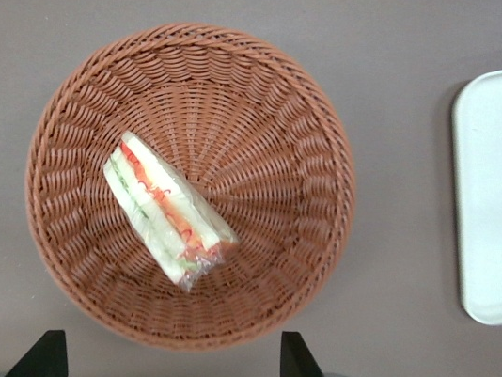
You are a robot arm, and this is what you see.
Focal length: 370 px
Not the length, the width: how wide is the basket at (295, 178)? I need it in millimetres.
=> My estimate is 289 mm.
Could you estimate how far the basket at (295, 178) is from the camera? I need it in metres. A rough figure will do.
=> It's about 0.36 m away.
